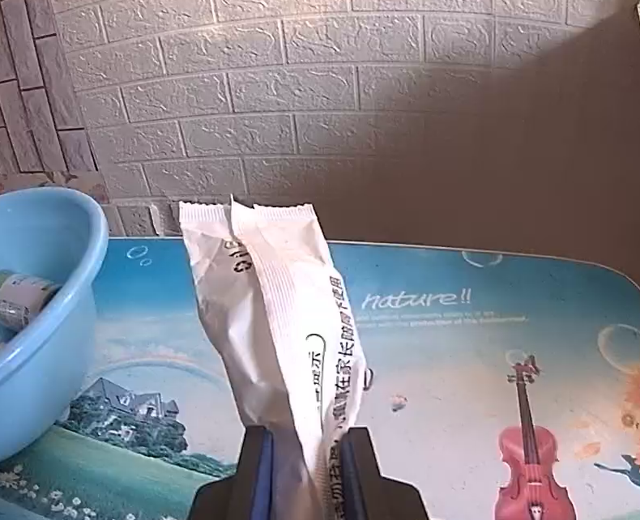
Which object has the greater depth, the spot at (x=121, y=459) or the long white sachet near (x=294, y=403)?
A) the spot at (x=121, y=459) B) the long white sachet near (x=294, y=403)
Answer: A) the spot at (x=121, y=459)
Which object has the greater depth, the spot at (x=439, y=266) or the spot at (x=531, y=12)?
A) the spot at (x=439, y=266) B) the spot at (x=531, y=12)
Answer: B) the spot at (x=531, y=12)
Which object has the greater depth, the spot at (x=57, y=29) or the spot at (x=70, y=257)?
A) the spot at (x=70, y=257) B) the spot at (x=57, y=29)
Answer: B) the spot at (x=57, y=29)
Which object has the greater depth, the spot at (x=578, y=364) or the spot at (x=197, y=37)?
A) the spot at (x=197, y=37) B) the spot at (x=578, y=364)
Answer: A) the spot at (x=197, y=37)
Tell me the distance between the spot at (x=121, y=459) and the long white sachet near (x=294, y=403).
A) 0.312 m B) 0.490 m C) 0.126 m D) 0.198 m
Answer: D) 0.198 m
